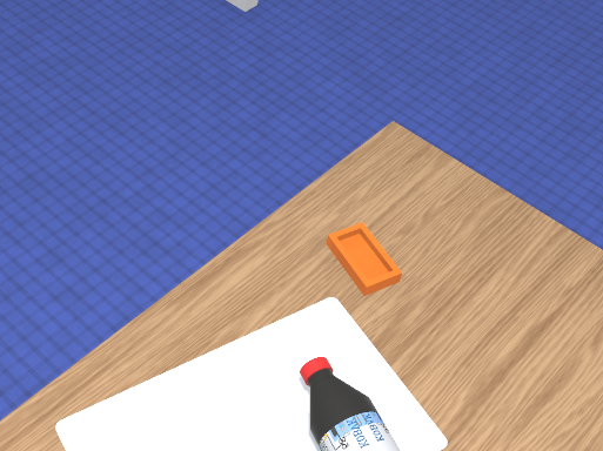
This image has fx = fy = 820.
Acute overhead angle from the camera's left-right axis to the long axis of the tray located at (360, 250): 61°
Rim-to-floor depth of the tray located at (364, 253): 0.9 centimeters
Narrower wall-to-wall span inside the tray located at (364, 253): 3.2 centimeters
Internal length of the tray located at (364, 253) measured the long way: 6.9 centimeters
